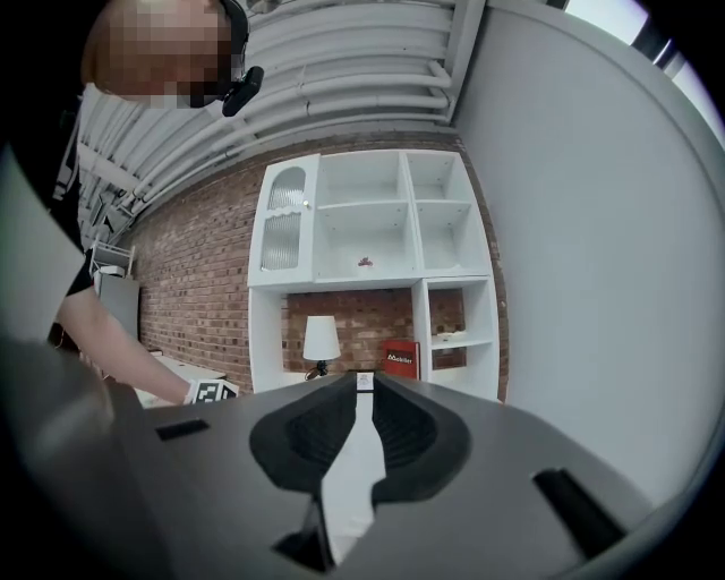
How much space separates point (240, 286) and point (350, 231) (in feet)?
2.668

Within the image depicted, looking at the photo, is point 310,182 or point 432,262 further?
point 432,262

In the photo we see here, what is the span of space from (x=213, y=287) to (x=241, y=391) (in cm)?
76.7

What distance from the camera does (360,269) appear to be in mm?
657

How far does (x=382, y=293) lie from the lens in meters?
0.916

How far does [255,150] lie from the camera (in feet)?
3.776

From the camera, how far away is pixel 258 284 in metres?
0.630

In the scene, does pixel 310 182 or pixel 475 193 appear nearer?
pixel 310 182

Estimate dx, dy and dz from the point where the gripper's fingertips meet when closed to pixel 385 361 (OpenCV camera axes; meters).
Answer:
(0.103, 0.289, 0.652)

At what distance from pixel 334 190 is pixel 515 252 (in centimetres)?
110.4

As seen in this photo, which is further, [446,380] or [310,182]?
[446,380]

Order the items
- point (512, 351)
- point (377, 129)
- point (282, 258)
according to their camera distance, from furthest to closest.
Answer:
point (377, 129) > point (512, 351) > point (282, 258)

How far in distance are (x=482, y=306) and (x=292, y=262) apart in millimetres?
791

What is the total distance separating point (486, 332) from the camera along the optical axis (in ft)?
1.968

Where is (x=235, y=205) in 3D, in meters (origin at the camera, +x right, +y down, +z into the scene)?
(-1.046, -0.669, 1.103)

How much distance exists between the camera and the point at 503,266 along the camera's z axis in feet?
2.855

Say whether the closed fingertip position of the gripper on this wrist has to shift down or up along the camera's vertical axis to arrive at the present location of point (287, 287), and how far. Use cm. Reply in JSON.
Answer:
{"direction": "up", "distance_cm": 5.9}

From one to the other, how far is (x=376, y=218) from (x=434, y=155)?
0.453 meters

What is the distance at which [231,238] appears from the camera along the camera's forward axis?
1057 millimetres

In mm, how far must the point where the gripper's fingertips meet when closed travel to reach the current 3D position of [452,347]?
588

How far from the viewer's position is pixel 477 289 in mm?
667

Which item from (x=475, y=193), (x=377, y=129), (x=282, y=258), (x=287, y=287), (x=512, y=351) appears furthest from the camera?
(x=377, y=129)

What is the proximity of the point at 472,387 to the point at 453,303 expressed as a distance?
0.445 meters

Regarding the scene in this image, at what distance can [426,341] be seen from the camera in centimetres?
58.5

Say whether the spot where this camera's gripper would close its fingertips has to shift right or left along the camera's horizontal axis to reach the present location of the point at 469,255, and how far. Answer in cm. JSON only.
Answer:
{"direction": "right", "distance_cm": 48.6}

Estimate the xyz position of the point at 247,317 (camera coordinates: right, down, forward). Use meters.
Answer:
(-0.754, 0.187, 0.965)

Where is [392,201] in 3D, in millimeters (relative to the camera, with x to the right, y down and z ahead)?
(114, -364, 661)
